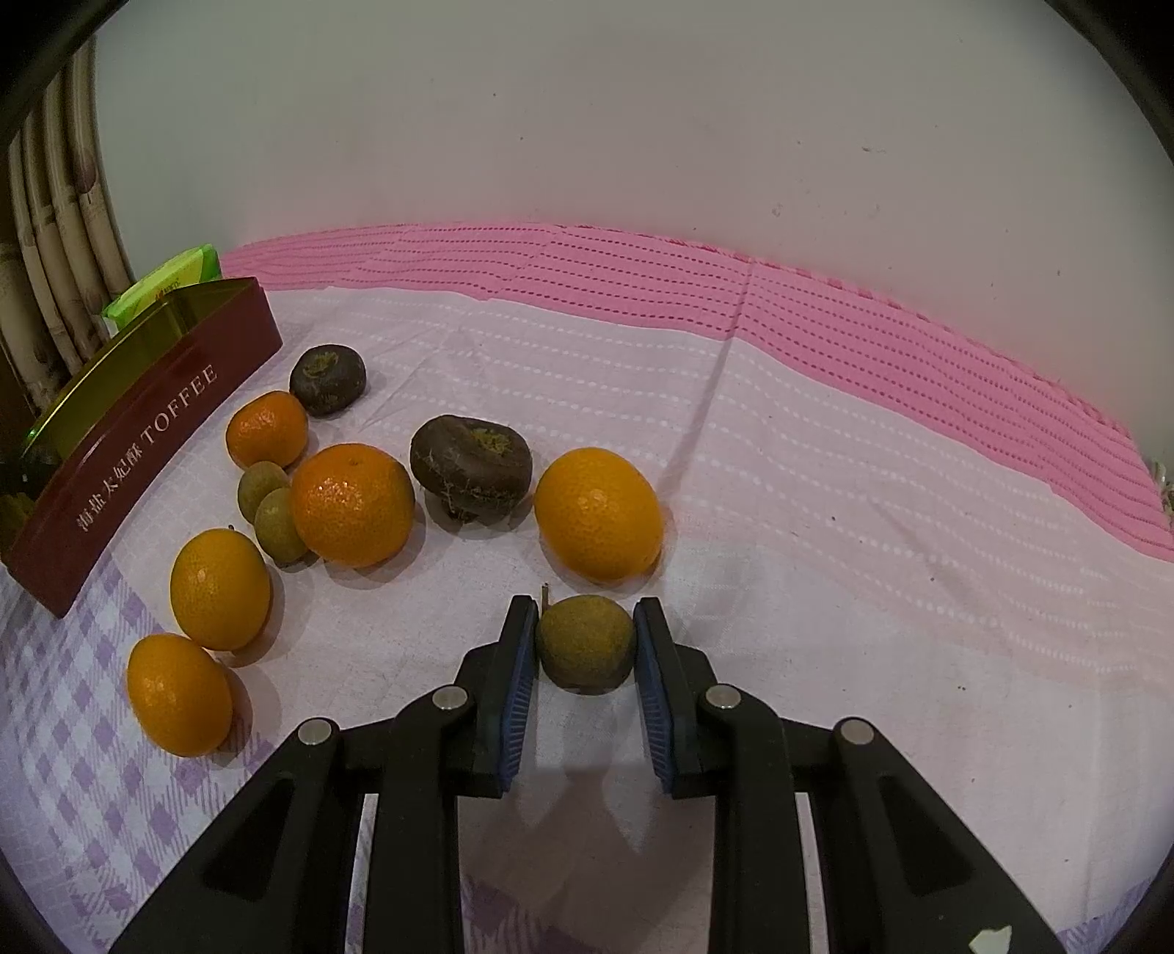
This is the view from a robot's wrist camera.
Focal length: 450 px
The true width of the orange at (596, 511) is 3 cm.
The camera is separated from the dark brown round fruit at (328, 379) by 18 cm.
Straight-line distance, the dark brown round fruit at (328, 379) to the orange at (596, 511): 14 cm.
From where the picture was taken, the orange at (596, 511) is about 12 cm away.
